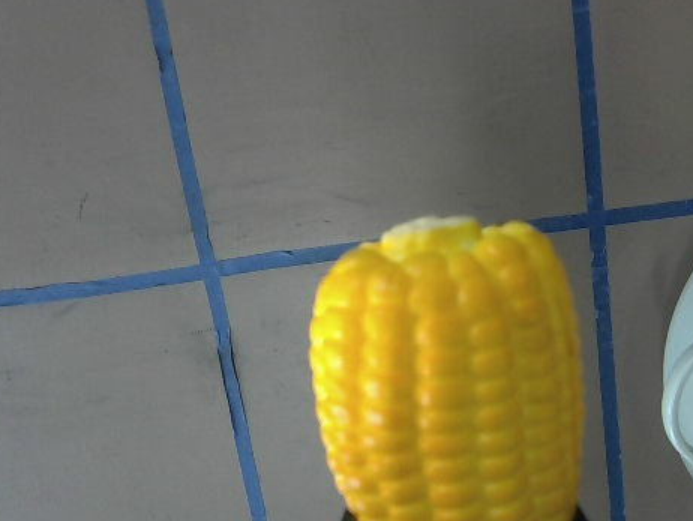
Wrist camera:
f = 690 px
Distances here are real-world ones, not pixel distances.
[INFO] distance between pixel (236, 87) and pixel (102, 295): 156 millimetres
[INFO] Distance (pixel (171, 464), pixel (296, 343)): 122 millimetres
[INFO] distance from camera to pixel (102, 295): 451 millimetres
